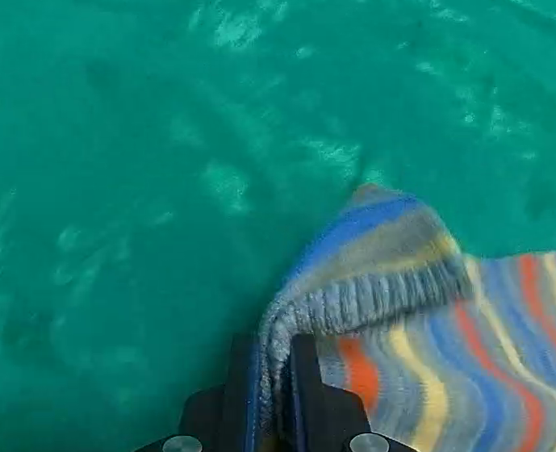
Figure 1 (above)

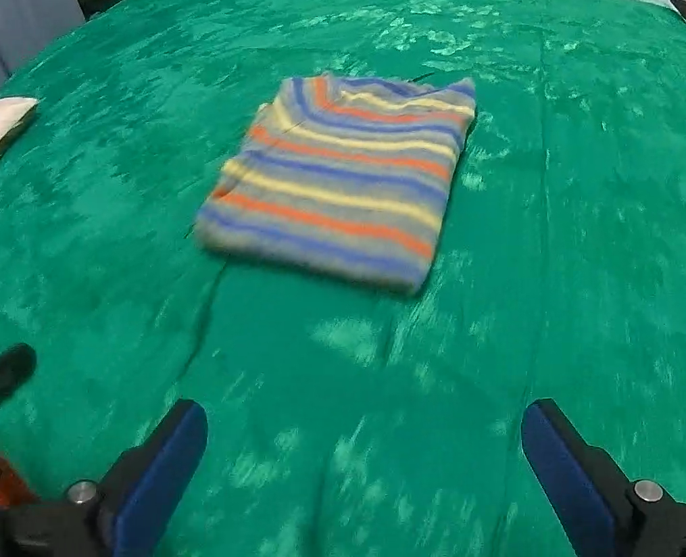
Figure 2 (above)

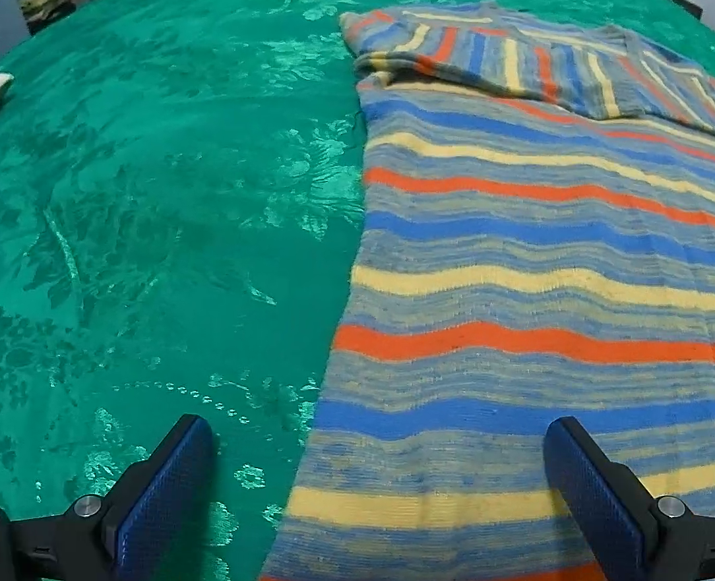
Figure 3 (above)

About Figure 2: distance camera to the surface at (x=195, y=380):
27.2cm.
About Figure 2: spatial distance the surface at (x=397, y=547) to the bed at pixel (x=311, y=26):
71.0cm.
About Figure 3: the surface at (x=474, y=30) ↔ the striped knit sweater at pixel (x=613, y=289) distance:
29.3cm.
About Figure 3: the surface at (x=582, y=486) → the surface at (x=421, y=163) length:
15.0cm.
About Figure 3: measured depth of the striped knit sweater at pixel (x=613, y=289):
13.8cm.
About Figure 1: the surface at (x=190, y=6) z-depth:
25.8cm.
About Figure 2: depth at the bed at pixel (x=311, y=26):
60.9cm.
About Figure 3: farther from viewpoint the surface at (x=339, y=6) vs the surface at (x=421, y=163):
The surface at (x=339, y=6).
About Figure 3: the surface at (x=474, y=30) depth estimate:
30.8cm.
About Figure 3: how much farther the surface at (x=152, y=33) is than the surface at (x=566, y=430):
30.0cm.
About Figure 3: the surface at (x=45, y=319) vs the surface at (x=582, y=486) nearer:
The surface at (x=582, y=486).
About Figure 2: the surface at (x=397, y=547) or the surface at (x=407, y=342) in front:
The surface at (x=397, y=547).
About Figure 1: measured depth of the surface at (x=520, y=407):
20.8cm.
